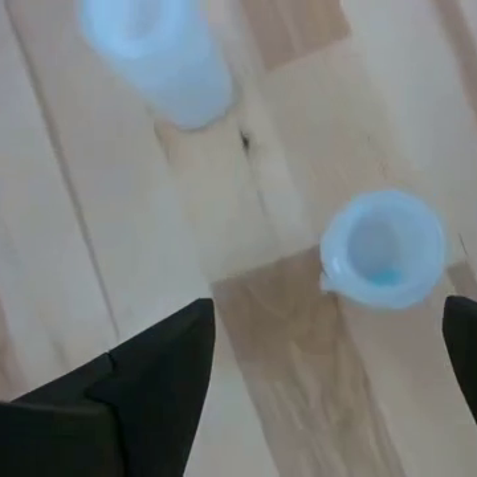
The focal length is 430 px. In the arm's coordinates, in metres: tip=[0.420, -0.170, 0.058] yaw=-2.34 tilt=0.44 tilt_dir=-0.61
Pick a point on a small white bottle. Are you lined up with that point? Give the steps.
Small white bottle: pixel (150, 37)
Spot straight below the gripper: (326, 306)
Error right in the picture ≈ -0.048 m
Error up in the picture ≈ 0.077 m
Picture right, in the arm's axes = (cos(yaw), sin(yaw)) = (cos(-2.34), sin(-2.34)) = (-0.696, -0.718)
Picture up, in the arm's axes = (-sin(yaw), cos(yaw)) = (0.718, -0.696)
Move = error right × picture right + error up × picture up = -0.048 × (-0.696, -0.718) + 0.077 × (0.718, -0.696) = (0.089, -0.019) m
Target = tip + move = (0.420, -0.170) + (0.089, -0.019) = (0.509, -0.189) m
Distance to move = √(0.089² + (-0.019)²) = 0.091 m
Lined up (within 0.02 m)? 0.091 ≥ 0.02, so no
